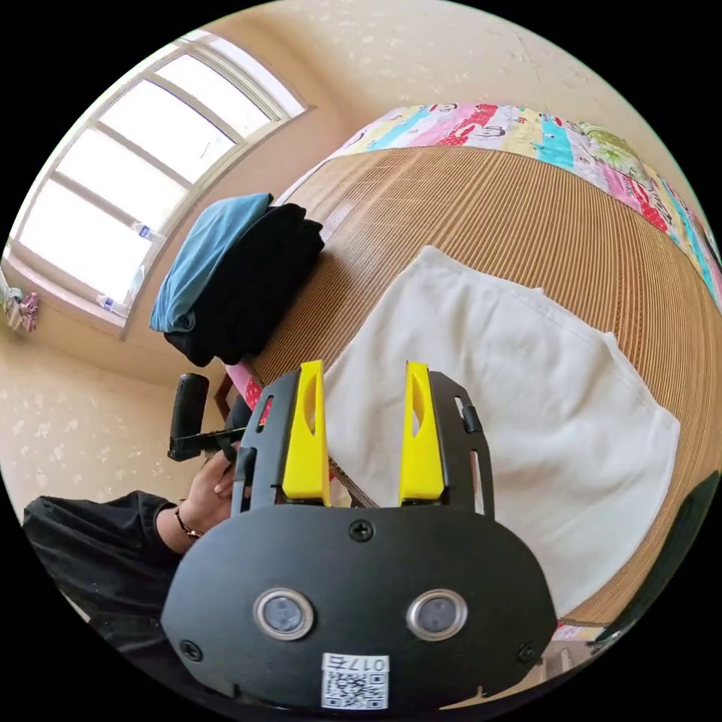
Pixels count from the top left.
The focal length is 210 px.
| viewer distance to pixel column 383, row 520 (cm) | 4.6 |
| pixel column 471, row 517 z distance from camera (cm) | 4.5 |
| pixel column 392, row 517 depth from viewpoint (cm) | 4.7 |
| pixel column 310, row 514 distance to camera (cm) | 4.8 |
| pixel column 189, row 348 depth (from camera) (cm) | 30.0 |
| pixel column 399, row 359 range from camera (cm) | 26.3 |
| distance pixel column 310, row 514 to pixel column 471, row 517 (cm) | 4.4 |
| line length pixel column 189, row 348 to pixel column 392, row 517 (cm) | 41.0 |
